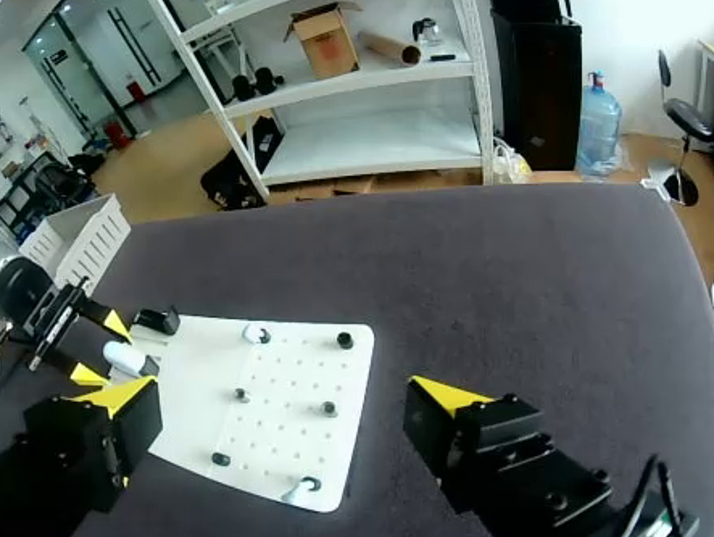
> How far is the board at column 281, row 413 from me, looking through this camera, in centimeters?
about 25.8 cm
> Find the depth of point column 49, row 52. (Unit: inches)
about 82.9 in
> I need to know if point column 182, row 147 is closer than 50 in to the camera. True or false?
false
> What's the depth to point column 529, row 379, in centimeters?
about 23.6 cm
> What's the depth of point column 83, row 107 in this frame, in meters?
about 2.828 m
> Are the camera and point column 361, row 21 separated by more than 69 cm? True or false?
true
